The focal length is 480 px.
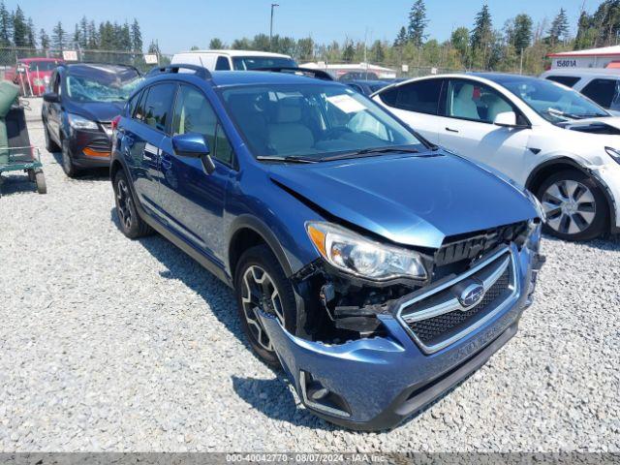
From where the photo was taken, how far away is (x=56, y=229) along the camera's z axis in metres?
5.72

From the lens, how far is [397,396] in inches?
84.9

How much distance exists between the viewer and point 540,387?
9.50ft

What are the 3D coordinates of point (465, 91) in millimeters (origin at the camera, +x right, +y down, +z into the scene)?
(2066, -1873, 6320)

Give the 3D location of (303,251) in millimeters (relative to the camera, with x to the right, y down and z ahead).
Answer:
(-31, 94, 2357)

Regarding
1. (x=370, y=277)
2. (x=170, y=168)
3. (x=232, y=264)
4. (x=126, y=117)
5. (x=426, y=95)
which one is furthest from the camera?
(x=426, y=95)

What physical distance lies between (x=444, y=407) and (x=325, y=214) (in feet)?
4.35

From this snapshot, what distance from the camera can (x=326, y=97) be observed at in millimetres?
3887

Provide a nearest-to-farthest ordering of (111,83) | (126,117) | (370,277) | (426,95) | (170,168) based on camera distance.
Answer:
(370,277) → (170,168) → (126,117) → (426,95) → (111,83)

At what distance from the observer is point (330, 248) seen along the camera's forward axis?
2.26 meters

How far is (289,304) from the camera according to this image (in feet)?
8.15

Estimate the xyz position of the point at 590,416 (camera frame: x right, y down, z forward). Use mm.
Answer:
(1576, 1032, 2674)

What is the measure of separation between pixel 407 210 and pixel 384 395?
0.89 metres

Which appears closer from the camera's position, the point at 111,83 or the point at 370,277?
the point at 370,277

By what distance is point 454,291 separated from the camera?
2295 mm

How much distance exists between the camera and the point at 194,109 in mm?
3713

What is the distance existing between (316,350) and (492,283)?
1010mm

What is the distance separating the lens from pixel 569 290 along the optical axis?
412 cm

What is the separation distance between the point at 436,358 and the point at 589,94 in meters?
8.87

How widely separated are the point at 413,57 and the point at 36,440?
226ft

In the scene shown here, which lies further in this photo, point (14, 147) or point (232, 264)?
point (14, 147)

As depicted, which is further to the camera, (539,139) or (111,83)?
(111,83)

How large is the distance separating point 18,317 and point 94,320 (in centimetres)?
61
